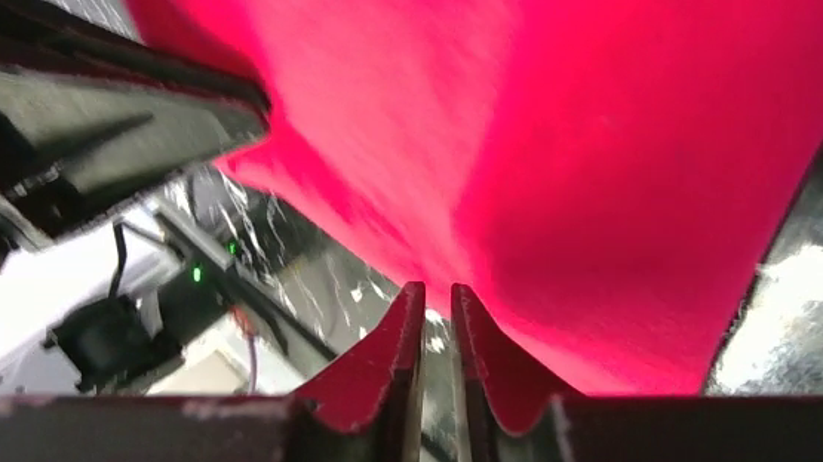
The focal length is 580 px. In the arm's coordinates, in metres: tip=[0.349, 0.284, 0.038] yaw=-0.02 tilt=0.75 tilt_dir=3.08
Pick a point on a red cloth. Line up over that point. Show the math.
Red cloth: pixel (558, 76)
Going straight down, the gripper lands at: (482, 251)
Error right in the image ≈ 0.012 m
Error up in the image ≈ 0.059 m
Image right, in the arm's axes = (cos(yaw), sin(yaw)) = (cos(-0.02), sin(-0.02)) = (1.000, -0.020)
Image up, in the arm's axes = (-sin(yaw), cos(yaw)) = (0.020, 1.000)
Move = error right × image right + error up × image up = 0.012 × (1.000, -0.020) + 0.059 × (0.020, 1.000) = (0.013, 0.059) m
Goal = tip + move = (0.349, 0.284) + (0.013, 0.059) = (0.362, 0.343) m
Length of the move = √(0.013² + 0.059²) = 0.060 m
Lined up already (within 0.02 m)? 0.060 ≥ 0.02, so no
